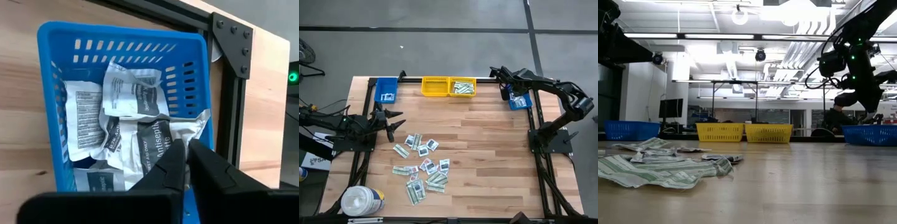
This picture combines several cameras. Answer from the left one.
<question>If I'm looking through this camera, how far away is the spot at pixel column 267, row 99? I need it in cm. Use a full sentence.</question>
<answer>Measured from the camera, the spot at pixel column 267, row 99 is 26.5 cm away.</answer>
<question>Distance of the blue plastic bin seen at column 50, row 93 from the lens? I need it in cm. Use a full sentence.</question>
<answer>The blue plastic bin seen at column 50, row 93 is at a depth of 10.9 cm.</answer>
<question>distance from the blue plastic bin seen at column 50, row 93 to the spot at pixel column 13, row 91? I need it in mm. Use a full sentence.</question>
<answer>As the crow flies, the blue plastic bin seen at column 50, row 93 to the spot at pixel column 13, row 91 is 66 mm.</answer>
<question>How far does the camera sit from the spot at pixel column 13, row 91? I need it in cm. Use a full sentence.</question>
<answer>The distance from the camera to the spot at pixel column 13, row 91 is 15.4 cm.</answer>
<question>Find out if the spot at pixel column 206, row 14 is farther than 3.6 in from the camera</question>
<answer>Yes</answer>
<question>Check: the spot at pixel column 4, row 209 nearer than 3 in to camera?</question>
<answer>No</answer>
